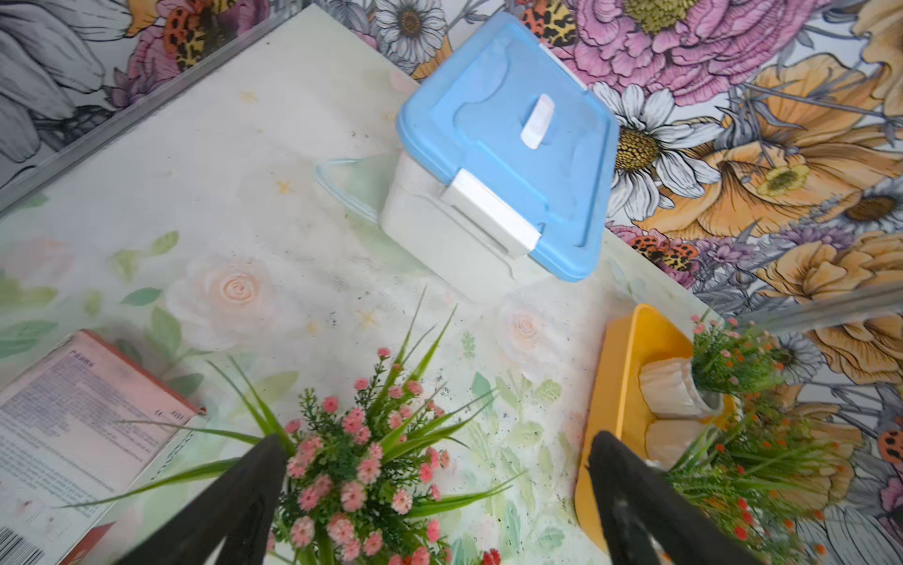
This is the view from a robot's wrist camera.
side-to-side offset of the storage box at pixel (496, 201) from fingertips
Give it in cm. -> right by 5.0 centimeters
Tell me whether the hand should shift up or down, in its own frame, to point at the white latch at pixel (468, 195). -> up
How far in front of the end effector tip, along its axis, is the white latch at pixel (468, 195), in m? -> approx. 0.214 meters
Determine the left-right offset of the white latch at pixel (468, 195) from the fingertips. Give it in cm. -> right by 2.3 centimeters
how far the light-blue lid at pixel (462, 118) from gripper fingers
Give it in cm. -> approx. 29.0 centimeters
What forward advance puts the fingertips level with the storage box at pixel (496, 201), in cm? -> approx. 22.1 centimeters
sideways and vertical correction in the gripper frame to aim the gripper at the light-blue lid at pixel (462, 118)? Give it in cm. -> right by 2.0 centimeters, up by 7.4 centimeters
